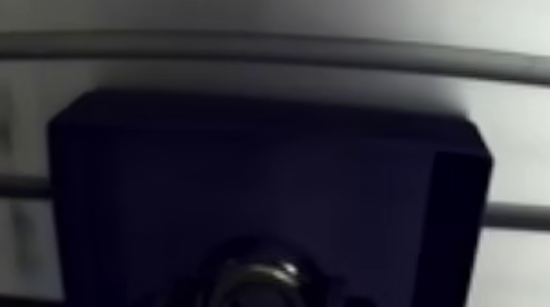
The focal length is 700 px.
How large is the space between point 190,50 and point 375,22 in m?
0.06

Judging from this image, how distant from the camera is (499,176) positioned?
0.22 metres

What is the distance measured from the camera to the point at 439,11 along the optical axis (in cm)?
20.0

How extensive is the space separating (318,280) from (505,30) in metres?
0.09

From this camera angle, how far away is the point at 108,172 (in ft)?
0.73

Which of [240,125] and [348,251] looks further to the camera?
[348,251]

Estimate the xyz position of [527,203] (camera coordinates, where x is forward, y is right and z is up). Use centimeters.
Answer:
(21.8, 8.2, -1.6)

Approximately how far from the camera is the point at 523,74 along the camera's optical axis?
210 mm

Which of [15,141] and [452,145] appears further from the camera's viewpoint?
[15,141]

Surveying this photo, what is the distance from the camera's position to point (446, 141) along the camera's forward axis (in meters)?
0.19

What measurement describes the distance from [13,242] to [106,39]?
8.4cm

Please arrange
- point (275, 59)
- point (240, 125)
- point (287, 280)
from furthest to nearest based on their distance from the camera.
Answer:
point (275, 59)
point (240, 125)
point (287, 280)

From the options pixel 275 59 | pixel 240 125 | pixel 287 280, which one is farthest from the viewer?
pixel 275 59

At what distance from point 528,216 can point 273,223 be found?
8.6 centimetres

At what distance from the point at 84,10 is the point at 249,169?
73mm

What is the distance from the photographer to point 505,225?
8.84 inches

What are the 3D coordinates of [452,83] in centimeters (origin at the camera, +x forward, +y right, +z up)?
(20.8, 5.3, 2.2)

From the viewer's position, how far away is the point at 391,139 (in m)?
0.19

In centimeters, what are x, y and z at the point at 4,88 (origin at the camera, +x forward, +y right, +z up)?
(22.4, -9.2, 2.3)

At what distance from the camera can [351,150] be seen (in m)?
0.21

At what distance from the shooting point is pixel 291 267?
0.18 m
